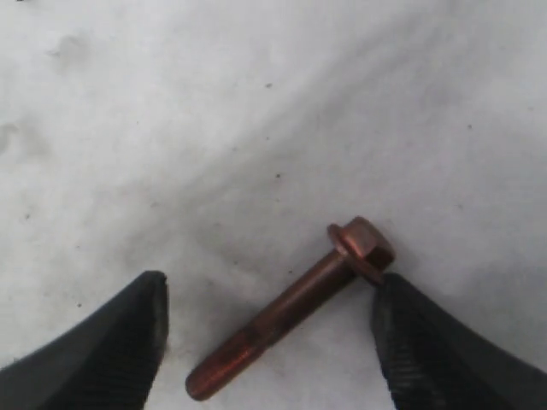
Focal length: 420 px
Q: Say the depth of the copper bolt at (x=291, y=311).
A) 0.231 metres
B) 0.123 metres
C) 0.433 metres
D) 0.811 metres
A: B
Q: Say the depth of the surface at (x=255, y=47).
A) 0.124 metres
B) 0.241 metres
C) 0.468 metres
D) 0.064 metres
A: A
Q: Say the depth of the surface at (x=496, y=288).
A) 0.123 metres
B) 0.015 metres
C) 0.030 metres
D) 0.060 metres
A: A
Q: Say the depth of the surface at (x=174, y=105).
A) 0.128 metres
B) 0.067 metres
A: A
